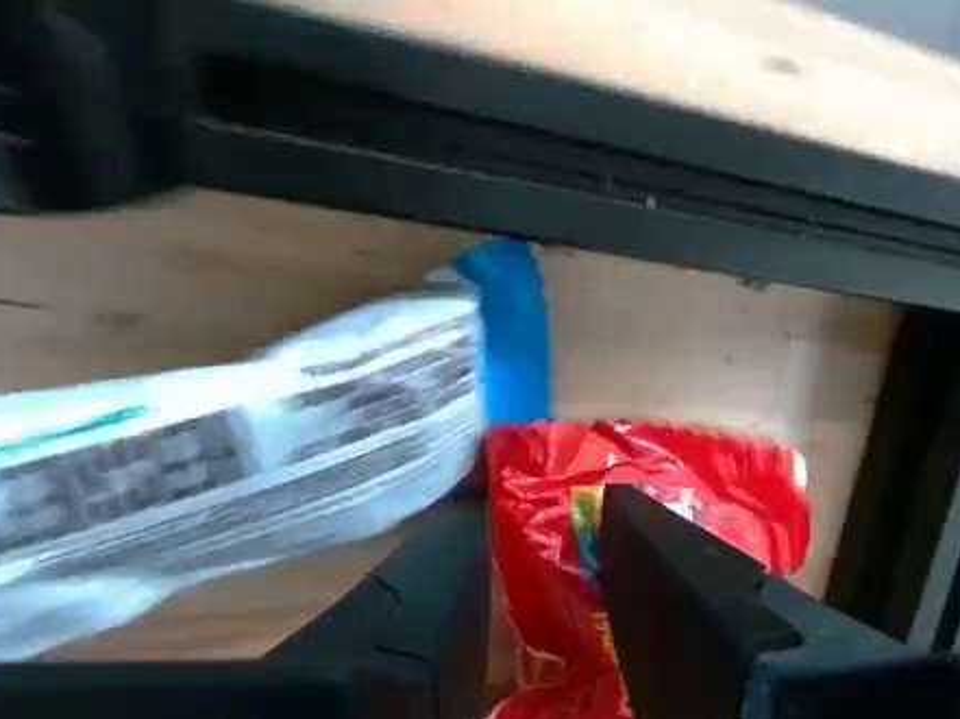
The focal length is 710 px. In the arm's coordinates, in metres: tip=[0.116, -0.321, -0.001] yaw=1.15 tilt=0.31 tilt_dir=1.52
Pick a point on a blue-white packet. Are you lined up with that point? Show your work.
Blue-white packet: at (170, 471)
Where the gripper would land: (556, 511)
Gap right in the picture: about -0.052 m
Gap up in the picture: about 0.016 m
Picture right, in the arm's axes = (cos(yaw), sin(yaw)) = (cos(1.15), sin(1.15)) = (0.408, 0.913)
Picture up, in the arm's axes = (-sin(yaw), cos(yaw)) = (-0.913, 0.408)
Move = gap right * picture right + gap up * picture up = -0.052 * (0.408, 0.913) + 0.016 * (-0.913, 0.408) = (-0.036, -0.041) m
Goal = tip + move = (0.116, -0.321) + (-0.036, -0.041) = (0.080, -0.362) m
Length of the move = sqrt((-0.036)^2 + (-0.041)^2) = 0.055 m
Lined up (within 0.02 m)? 0.055 >= 0.02, so no
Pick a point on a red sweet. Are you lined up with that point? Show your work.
Red sweet: at (730, 480)
Where the gripper would land: (556, 511)
Gap right in the picture: about 0.027 m
Gap up in the picture: about 0.003 m
Picture right, in the arm's axes = (cos(yaw), sin(yaw)) = (cos(1.15), sin(1.15)) = (0.408, 0.913)
Picture up, in the arm's axes = (-sin(yaw), cos(yaw)) = (-0.913, 0.408)
Move = gap right * picture right + gap up * picture up = 0.027 * (0.408, 0.913) + 0.003 * (-0.913, 0.408) = (0.008, 0.026) m
Goal = tip + move = (0.116, -0.321) + (0.008, 0.026) = (0.124, -0.295) m
Length of the move = sqrt(0.008^2 + 0.026^2) = 0.027 m
Lined up (within 0.02 m)? 0.027 >= 0.02, so no
